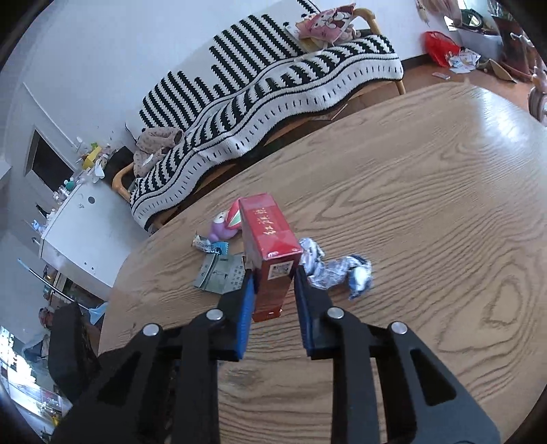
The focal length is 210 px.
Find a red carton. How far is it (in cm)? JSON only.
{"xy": [272, 248], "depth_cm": 11.1}
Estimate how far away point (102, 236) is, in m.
1.171
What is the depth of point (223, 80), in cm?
106.9
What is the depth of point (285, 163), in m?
0.363
